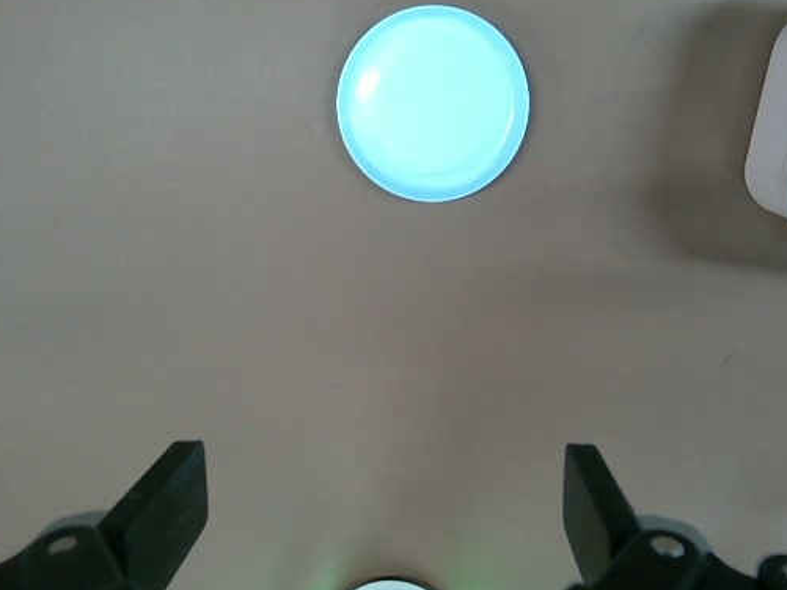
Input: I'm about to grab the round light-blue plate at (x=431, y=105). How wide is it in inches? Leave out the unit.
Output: 7.4
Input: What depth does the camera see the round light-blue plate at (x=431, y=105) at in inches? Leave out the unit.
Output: 23.5
